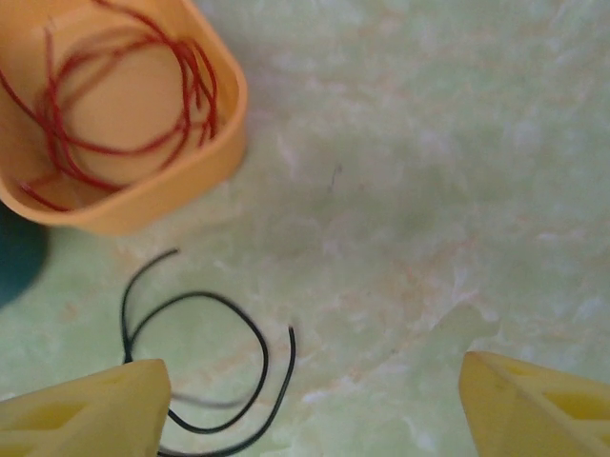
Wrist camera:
1. what is distance of the table at column 429, row 190 to the camera
(in m)
It's about 0.286 metres away.
2. what is distance of the point at column 334, row 32 to the camera
(in m)
It's about 0.336 metres away.
3. what is distance of the point at column 522, row 325 to the camera
(in m)
It's about 0.253 metres away.
4. what is distance of the point at column 47, row 270 to the camera
(in m)
It's about 0.265 metres away.
